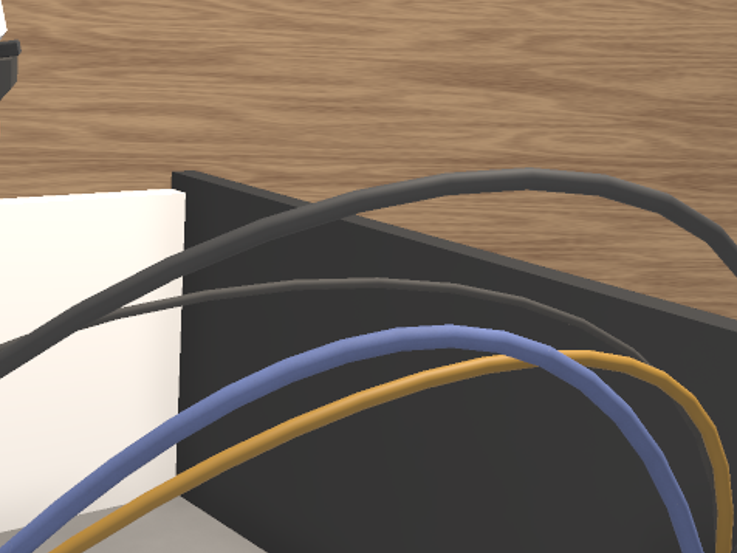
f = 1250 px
1. How far back from the lens is pixel (x=480, y=172)? Round it.
That's 38 cm.
2. How far back from the lens is pixel (x=225, y=118)? Round it.
That's 288 cm.
3. How far back from the lens is pixel (x=285, y=164)? Round it.
That's 295 cm.
4. How far back from the lens is pixel (x=290, y=143)? Round it.
That's 294 cm.
5. How far back from the lens is pixel (x=521, y=454)? Round it.
That's 68 cm.
6. How far back from the lens is pixel (x=601, y=527)? Round it.
That's 64 cm.
